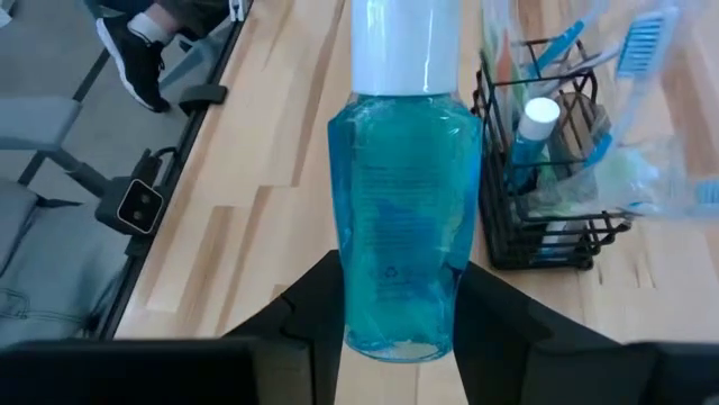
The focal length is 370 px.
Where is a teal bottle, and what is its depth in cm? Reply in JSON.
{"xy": [406, 145], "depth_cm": 7.5}
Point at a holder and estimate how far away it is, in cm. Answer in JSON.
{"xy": [522, 249], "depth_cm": 27.3}
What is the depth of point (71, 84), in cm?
182.8
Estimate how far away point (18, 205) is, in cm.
63.3
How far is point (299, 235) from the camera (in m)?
0.349
